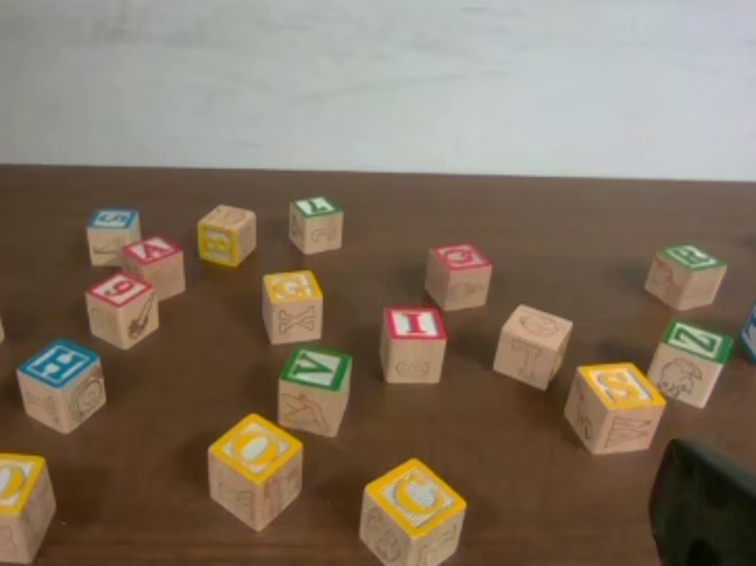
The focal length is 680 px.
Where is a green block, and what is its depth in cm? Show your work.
Pixel: (315, 369)
Opposite edges: (288, 360), (345, 374)
Size in pixels = sqrt((345 - 288)**2 + (374 - 360)**2) = 59 px
True size ~ 2.9 cm
Distance = focal length * true size / size in pixels = 680 * 2.9 / 59 = 33.4 cm
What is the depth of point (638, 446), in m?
0.33
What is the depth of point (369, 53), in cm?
57.2
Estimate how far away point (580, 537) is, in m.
0.29
